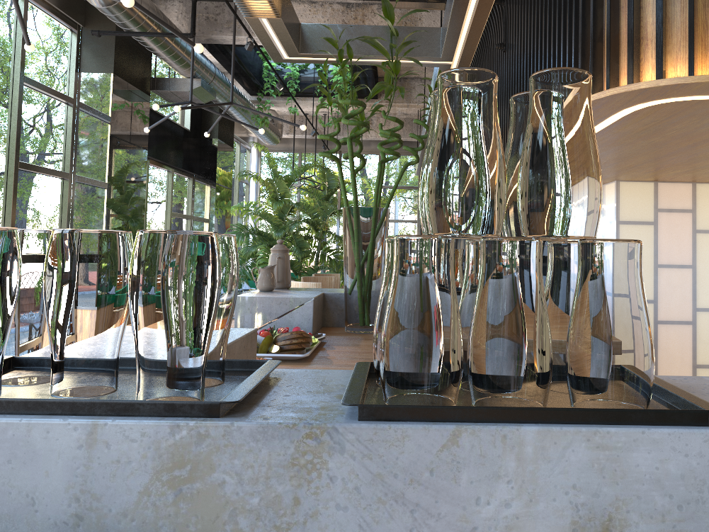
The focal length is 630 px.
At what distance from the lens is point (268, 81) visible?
10.6m

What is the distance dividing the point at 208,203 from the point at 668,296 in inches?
316

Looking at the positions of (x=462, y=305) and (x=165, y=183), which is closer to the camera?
(x=462, y=305)

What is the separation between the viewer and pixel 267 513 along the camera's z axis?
714 mm

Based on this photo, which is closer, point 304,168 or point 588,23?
point 588,23

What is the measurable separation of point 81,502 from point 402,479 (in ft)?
1.13

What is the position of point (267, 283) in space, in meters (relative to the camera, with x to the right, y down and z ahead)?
(-0.38, 0.07, 2.83)

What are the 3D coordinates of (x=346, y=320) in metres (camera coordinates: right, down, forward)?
(-0.03, 0.22, 2.64)

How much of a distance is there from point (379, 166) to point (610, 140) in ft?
5.01

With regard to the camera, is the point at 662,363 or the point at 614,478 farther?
the point at 662,363

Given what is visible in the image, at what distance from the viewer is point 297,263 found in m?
11.3

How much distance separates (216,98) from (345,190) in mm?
6968

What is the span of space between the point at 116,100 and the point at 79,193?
1.09 meters

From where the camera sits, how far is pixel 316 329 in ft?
8.62

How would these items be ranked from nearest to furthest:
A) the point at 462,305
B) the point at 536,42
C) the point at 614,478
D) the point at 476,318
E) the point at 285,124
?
the point at 614,478 → the point at 476,318 → the point at 462,305 → the point at 536,42 → the point at 285,124

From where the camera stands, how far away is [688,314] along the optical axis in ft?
16.5

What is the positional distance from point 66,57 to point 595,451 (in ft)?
24.6

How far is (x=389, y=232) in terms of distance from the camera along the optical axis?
15111 millimetres

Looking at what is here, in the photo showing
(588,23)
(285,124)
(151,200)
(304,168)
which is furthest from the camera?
(285,124)

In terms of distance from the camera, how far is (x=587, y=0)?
2.61m

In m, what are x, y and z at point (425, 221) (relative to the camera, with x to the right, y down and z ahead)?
(0.10, -0.06, 0.86)

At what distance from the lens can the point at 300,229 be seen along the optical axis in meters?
11.9

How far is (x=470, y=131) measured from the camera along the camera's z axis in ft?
2.44
